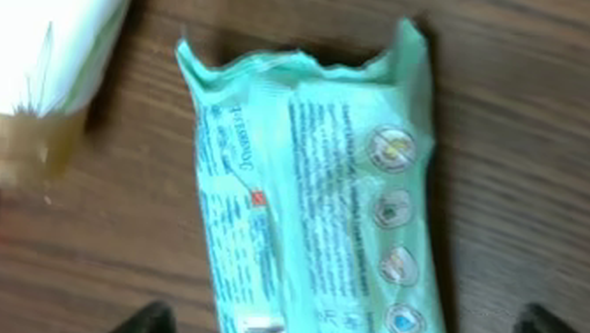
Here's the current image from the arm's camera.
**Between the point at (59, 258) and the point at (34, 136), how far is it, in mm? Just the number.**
85

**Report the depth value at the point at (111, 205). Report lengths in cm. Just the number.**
23

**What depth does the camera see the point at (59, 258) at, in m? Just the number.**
0.25

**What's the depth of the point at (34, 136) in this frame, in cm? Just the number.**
18

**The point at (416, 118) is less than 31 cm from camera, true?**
Yes.

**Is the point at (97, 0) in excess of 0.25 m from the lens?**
No.

